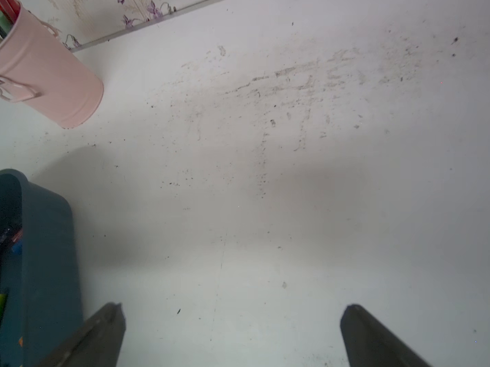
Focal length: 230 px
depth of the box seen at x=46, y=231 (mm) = 228
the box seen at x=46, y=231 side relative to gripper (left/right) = left
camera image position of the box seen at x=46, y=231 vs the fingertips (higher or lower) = higher
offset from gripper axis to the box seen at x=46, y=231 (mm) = left: 179 and down: 51
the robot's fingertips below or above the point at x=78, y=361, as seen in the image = above
